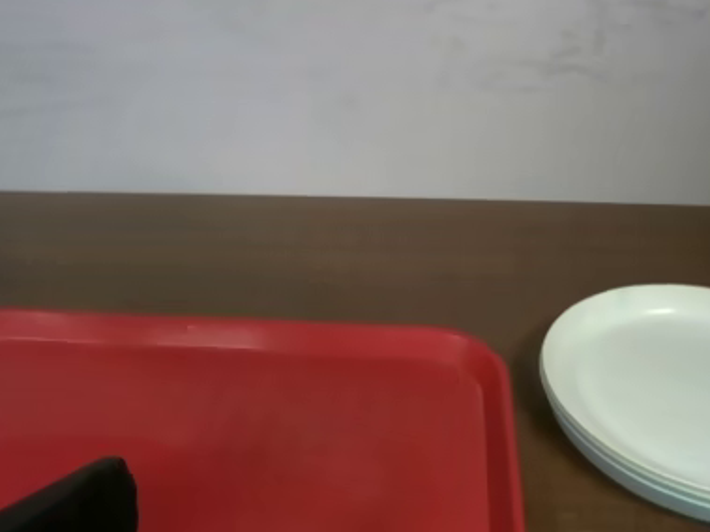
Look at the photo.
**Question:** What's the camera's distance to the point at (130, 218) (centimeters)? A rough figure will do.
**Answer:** 60 cm

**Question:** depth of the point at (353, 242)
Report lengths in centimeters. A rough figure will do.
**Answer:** 54 cm

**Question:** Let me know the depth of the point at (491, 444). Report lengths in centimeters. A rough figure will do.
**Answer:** 31 cm

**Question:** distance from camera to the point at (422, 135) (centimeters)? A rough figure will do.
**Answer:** 59 cm

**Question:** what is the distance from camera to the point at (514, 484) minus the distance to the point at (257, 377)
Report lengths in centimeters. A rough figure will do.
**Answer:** -11 cm

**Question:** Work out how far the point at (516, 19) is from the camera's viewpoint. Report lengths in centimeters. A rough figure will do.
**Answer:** 53 cm

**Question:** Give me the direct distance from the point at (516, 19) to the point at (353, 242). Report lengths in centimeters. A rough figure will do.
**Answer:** 25 cm

